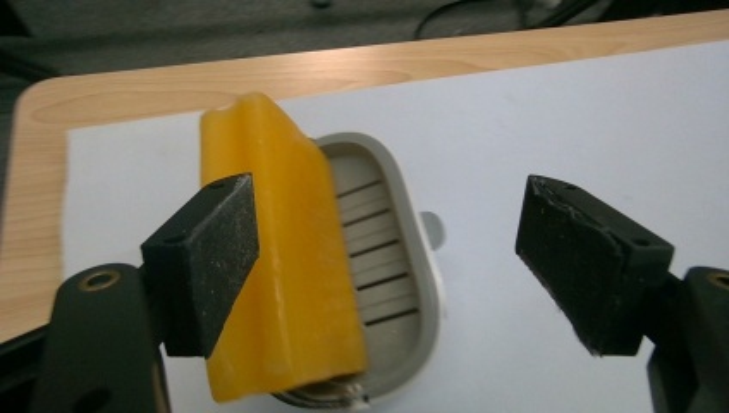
> What distance separates the spot at pixel (171, 154) from the camera?
(1) 50.8 centimeters
(2) 23.1 centimeters
(3) 34.2 centimeters
2
> What distance separates the grey slotted dish near (391, 258) from the camera?
(1) 18.3 centimeters
(2) 26.5 centimeters
(3) 38.2 centimeters
(4) 55.2 centimeters
1
> What distance separates the yellow soap bar near (284, 276) from the camera?
(1) 4.6 centimeters
(2) 13.3 centimeters
(3) 7.9 centimeters
(4) 22.6 centimeters
2
> What distance separates the spot at pixel (659, 98) from the camera?
(1) 31.8 centimeters
(2) 61.7 centimeters
1
> What distance separates the spot at pixel (59, 250) from the camera?
(1) 31.2 centimeters
(2) 14.7 centimeters
(3) 10.1 centimeters
(4) 21.4 centimeters
4
